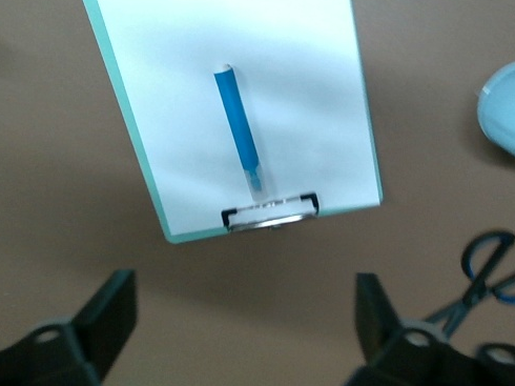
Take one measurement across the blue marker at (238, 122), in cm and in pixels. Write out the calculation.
Real size ≈ 13.3 cm
Endpoints: (222, 68), (262, 199)
Size in pixels = √((262 - 222)² + (199 - 68)²) = 137 px
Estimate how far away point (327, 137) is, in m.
0.379
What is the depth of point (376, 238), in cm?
41.1
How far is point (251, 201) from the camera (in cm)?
40.0
